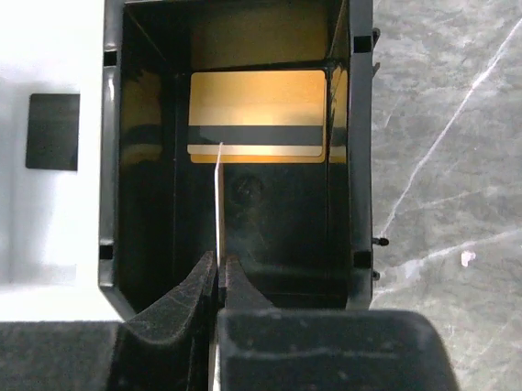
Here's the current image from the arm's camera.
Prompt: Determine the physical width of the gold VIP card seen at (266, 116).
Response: 5.5 centimeters.

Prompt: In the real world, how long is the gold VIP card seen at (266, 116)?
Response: 8.3 centimeters.

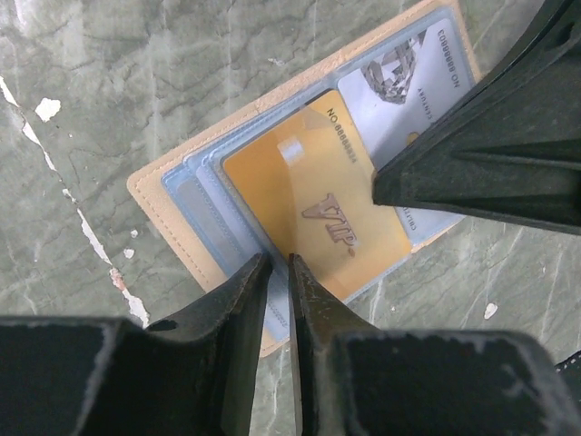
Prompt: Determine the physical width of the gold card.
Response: 5.5 centimeters.

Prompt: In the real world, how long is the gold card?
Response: 8.4 centimeters.

